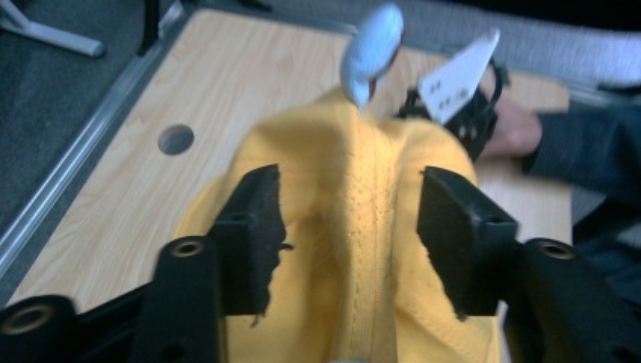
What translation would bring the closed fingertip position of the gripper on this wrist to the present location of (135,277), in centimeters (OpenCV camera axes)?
(-22.2, 10.2, 26.1)

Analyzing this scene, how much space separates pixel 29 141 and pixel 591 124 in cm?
161.0

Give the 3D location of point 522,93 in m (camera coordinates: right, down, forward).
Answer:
(0.290, -0.128, 0.469)

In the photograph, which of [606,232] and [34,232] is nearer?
[606,232]

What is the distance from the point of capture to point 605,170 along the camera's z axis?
0.37 metres

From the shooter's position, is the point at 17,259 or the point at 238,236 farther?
the point at 17,259

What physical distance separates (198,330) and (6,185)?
1.51m

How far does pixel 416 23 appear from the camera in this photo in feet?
4.49

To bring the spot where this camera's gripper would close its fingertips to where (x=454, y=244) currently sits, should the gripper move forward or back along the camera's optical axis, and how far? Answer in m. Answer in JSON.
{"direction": "back", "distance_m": 0.030}

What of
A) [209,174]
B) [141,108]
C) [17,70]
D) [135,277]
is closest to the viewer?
[135,277]

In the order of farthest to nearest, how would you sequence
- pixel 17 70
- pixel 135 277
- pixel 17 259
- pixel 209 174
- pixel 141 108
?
pixel 17 70
pixel 17 259
pixel 141 108
pixel 209 174
pixel 135 277

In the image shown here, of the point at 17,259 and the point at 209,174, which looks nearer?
the point at 209,174

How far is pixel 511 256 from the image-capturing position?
0.243ft

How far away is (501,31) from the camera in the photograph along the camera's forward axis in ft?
4.38

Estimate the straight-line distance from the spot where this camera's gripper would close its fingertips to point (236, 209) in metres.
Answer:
0.04

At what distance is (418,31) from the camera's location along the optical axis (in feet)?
4.43

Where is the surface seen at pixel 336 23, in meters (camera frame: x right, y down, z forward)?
(0.068, -0.685, 1.415)

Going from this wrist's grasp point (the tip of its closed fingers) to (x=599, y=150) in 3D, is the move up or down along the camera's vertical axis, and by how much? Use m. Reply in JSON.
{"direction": "up", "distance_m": 0.043}

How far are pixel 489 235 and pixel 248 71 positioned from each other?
1.586 feet

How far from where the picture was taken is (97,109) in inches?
49.13

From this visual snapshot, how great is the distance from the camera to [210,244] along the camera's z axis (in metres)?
0.07

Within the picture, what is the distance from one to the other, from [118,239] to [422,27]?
1369mm

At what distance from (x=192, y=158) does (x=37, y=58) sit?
1.48 m

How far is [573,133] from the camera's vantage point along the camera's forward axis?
1.212ft

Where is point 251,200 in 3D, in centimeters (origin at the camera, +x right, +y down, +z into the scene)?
(-1.8, 0.5, 8.4)

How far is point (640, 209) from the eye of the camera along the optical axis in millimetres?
476

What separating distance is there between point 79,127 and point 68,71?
310mm
